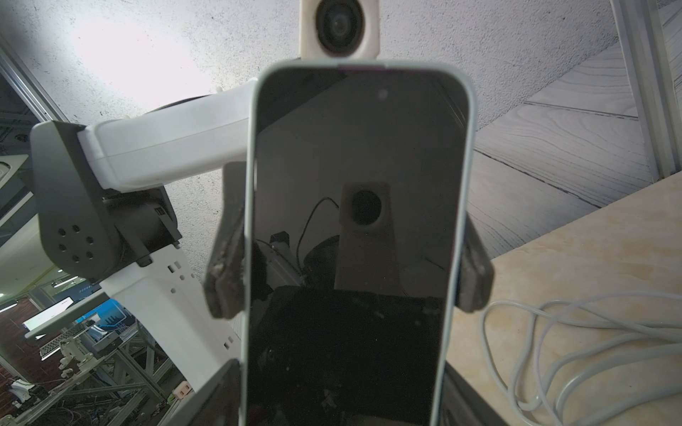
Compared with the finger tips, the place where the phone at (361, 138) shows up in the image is higher.
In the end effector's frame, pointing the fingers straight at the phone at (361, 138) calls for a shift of 0.6 centimetres right and 7.8 centimetres up.
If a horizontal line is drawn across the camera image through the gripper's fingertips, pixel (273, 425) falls below it.
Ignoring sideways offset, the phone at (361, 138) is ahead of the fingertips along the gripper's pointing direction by 0.9 centimetres.
